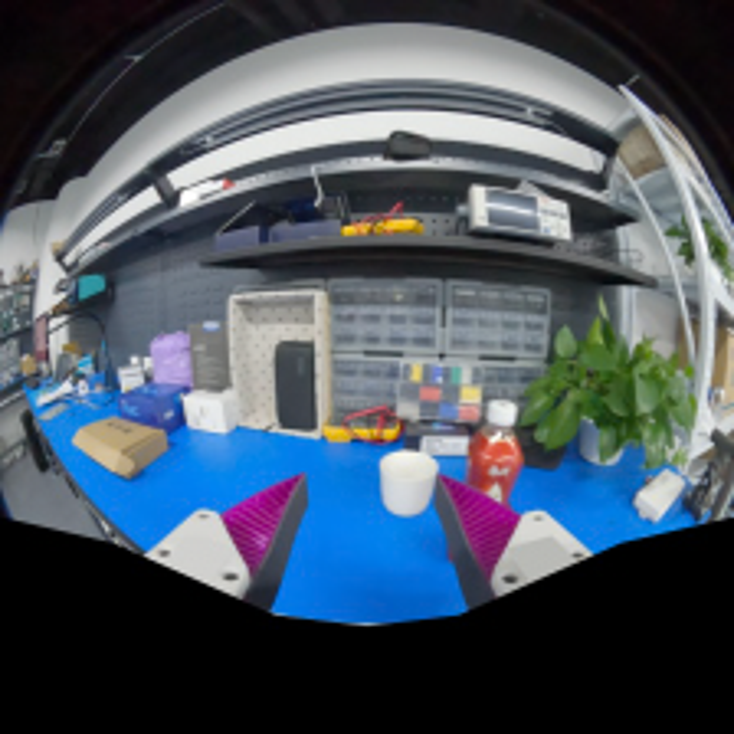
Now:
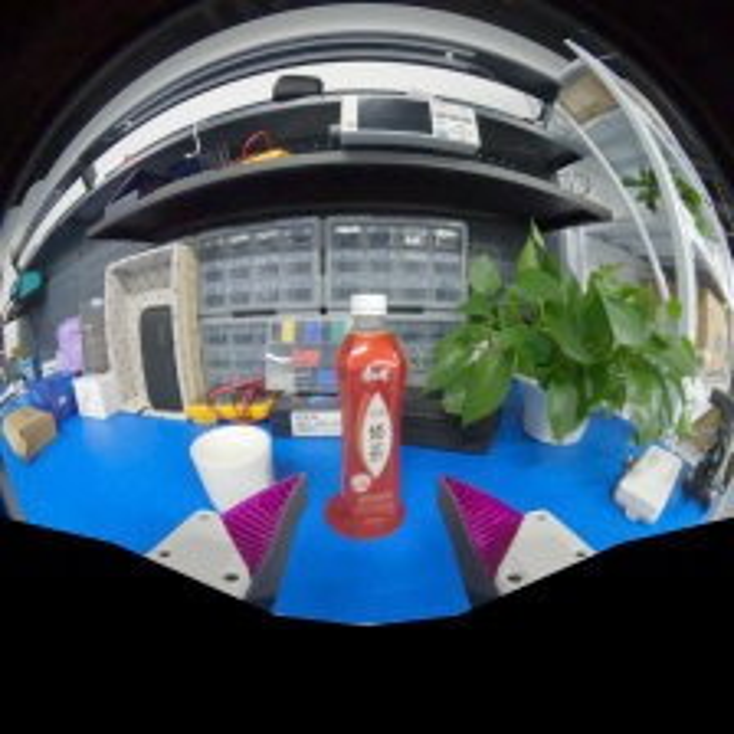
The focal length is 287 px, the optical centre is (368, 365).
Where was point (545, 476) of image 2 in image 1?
[591, 486]
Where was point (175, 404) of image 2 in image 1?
[307, 425]
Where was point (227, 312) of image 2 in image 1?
[358, 351]
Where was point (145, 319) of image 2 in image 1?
[281, 351]
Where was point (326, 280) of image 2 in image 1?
[445, 332]
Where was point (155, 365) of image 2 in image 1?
[291, 391]
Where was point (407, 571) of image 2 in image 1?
hidden
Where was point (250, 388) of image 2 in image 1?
[379, 414]
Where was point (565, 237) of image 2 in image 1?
[621, 290]
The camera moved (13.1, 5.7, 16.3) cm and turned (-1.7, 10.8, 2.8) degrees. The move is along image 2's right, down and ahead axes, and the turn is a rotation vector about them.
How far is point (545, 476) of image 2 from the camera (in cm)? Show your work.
Same point in image 1: (591, 486)
Lens distortion: too large to triangulate
Estimated depth ~ 31.7 cm
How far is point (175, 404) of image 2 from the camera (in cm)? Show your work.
Same point in image 1: (307, 425)
Lens distortion: too large to triangulate
Estimated depth ~ 49.7 cm
